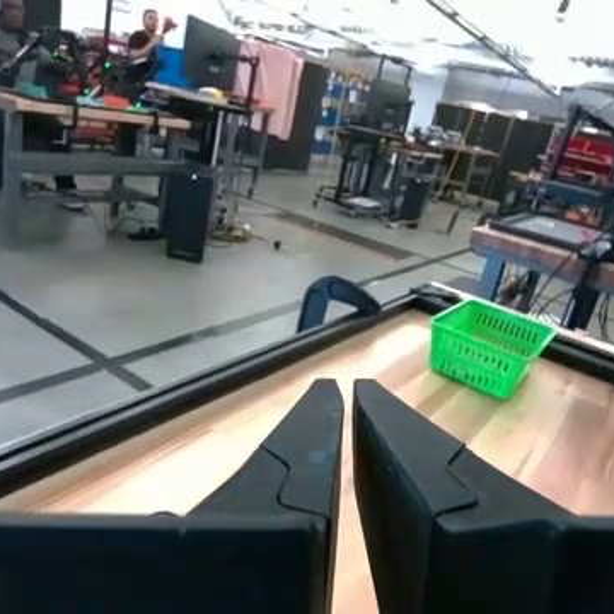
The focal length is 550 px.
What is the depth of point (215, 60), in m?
4.018
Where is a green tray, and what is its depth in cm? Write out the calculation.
Pixel: (471, 355)
Opposite edges: (432, 324), (530, 364)
Apparent size = √((530 − 432)² + (364 − 324)²) = 106 px
Actual size ≈ 10.8 cm
Distance = focal length × actual size ÷ apparent size = 550 × 10.8 ÷ 106 = 56.0 cm
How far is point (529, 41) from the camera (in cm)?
468.0
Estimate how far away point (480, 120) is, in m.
5.068
